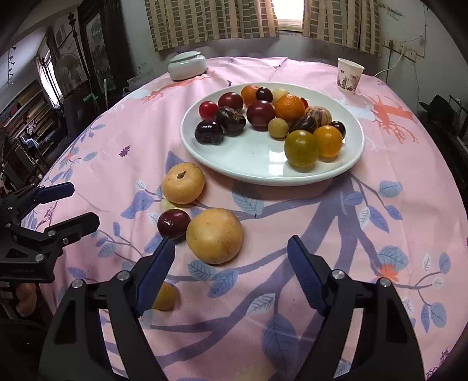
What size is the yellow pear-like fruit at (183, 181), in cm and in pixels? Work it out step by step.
True size ~ 4.6 cm
Endpoints: (173, 203), (193, 163)
Apparent size = sqrt((193 - 173)**2 + (203 - 163)**2) = 45 px
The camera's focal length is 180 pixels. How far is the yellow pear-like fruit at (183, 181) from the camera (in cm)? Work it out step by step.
Distance from the camera = focal length * true size / apparent size = 180 * 4.6 / 45 = 18.4 cm
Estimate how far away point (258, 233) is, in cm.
15.6
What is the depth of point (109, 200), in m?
0.20
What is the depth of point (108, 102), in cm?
129.4
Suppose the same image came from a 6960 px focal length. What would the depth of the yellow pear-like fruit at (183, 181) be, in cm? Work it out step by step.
Distance from the camera = focal length * true size / apparent size = 6960 * 4.6 / 45 = 711.5 cm
